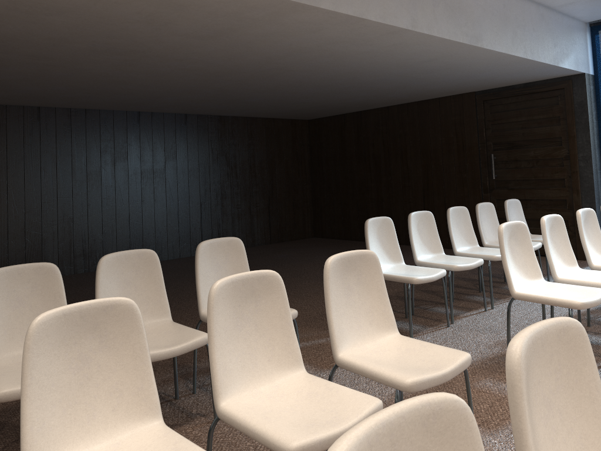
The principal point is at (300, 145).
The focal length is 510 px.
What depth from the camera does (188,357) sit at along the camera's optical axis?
12.3 ft

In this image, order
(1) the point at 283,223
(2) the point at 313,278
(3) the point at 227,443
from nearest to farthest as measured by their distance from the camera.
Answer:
(3) the point at 227,443 < (2) the point at 313,278 < (1) the point at 283,223

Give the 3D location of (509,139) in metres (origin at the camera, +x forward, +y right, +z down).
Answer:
(7.55, 3.07, -0.10)

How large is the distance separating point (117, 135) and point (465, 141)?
18.0 ft

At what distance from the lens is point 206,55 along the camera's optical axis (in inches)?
192

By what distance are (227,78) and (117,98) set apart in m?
1.95

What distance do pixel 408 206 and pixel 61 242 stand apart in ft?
18.2

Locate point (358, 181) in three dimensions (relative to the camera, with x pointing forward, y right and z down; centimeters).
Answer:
(976, 111, 67)

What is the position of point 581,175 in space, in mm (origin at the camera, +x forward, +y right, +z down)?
(6794, 3717, 386)

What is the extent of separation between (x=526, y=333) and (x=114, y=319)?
50.8 inches

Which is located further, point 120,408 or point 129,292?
point 129,292

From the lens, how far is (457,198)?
817 centimetres

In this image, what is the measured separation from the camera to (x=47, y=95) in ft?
21.6

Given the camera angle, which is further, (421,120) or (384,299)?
(421,120)

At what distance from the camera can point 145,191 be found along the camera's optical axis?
839cm

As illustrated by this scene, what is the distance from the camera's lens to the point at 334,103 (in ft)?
28.1

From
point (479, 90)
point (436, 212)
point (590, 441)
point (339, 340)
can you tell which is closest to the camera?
point (590, 441)

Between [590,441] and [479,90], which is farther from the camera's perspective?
[479,90]

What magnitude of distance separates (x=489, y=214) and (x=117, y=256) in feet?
13.7

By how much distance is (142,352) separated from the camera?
5.78ft

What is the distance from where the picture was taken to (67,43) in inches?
167

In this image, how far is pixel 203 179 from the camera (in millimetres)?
9103

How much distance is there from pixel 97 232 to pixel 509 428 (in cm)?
673
